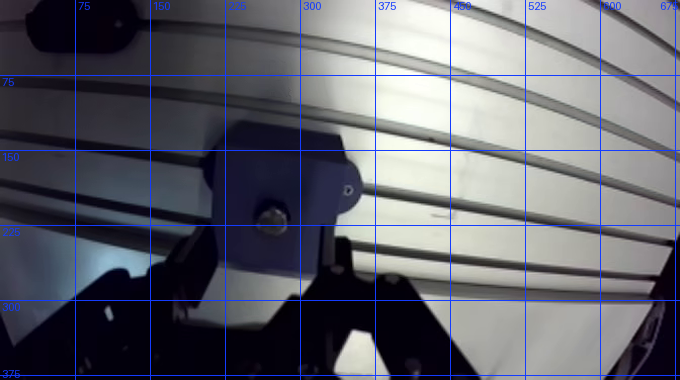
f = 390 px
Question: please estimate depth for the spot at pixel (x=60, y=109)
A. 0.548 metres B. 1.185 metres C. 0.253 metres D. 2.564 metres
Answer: C

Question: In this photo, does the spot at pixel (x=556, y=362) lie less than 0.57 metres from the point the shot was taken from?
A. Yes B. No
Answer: A

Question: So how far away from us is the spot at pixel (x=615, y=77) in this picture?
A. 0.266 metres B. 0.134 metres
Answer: A

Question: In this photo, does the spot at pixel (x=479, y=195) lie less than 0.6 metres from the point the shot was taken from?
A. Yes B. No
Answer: A

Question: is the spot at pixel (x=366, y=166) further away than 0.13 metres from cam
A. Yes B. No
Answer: A

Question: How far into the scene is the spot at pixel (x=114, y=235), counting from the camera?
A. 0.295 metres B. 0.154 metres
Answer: A

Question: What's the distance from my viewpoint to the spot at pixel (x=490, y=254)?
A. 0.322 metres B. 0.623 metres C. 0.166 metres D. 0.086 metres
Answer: A

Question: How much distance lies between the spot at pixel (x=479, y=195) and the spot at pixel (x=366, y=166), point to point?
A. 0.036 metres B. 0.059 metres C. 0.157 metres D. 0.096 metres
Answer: D

